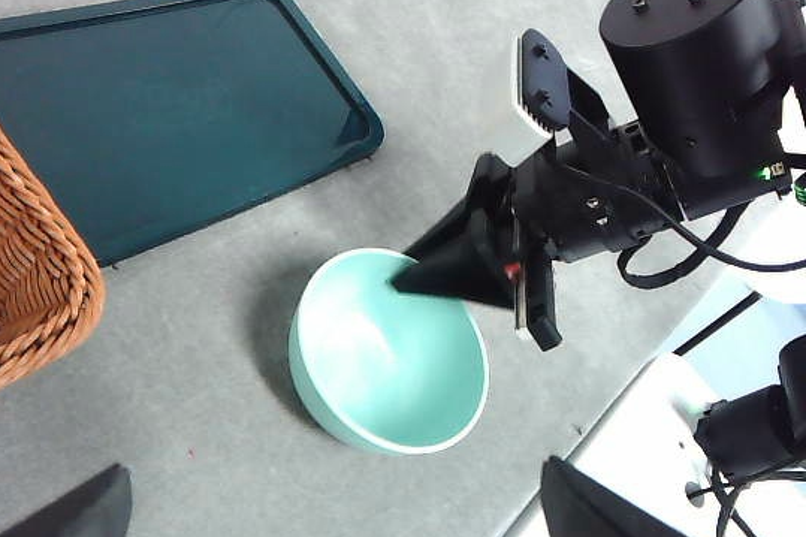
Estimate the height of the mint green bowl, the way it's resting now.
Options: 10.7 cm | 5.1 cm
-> 5.1 cm
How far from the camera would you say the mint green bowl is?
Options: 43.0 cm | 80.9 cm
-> 43.0 cm
